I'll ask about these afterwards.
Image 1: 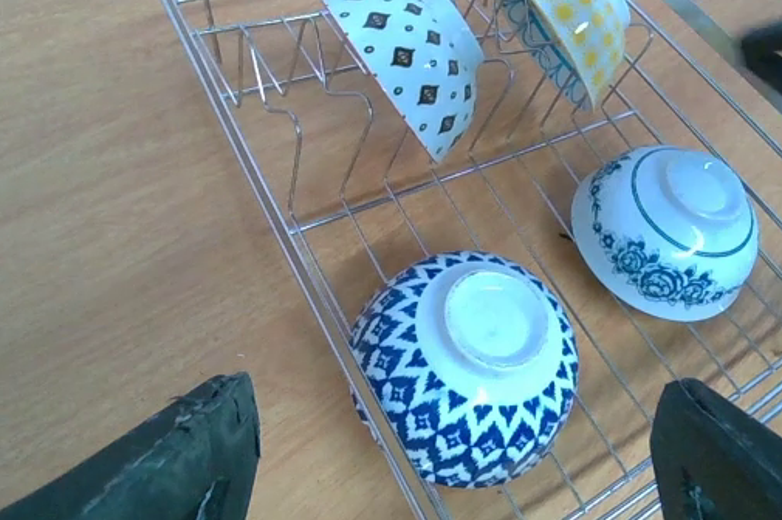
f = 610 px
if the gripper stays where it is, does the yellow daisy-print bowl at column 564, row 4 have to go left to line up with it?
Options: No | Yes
Yes
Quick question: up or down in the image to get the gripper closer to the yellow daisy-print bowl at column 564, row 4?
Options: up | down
up
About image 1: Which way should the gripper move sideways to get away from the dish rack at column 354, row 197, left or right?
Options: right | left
right
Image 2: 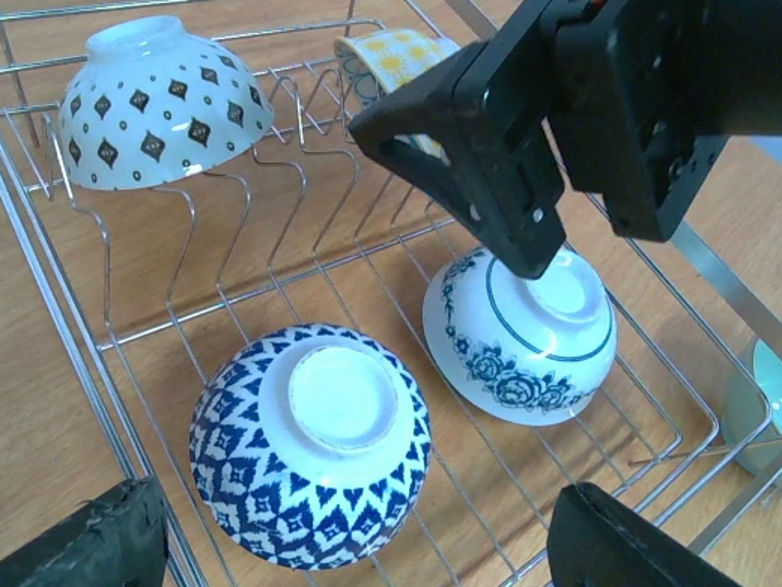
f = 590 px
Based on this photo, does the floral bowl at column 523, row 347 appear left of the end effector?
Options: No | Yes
No
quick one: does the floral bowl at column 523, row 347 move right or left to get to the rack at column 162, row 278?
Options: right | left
left
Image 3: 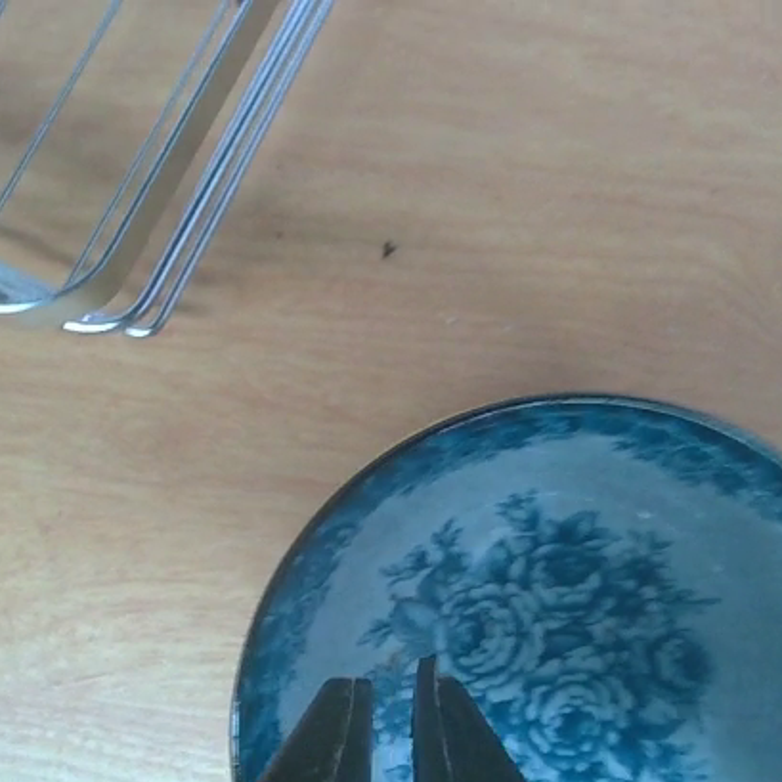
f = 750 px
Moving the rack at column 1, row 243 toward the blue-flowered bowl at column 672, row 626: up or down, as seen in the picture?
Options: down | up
down
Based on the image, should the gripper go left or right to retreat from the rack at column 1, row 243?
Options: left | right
right
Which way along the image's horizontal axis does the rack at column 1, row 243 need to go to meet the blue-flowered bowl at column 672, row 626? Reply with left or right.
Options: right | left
right
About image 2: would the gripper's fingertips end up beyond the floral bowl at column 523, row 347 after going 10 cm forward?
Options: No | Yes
No
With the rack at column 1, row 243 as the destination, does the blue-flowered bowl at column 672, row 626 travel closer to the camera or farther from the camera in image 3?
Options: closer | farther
farther
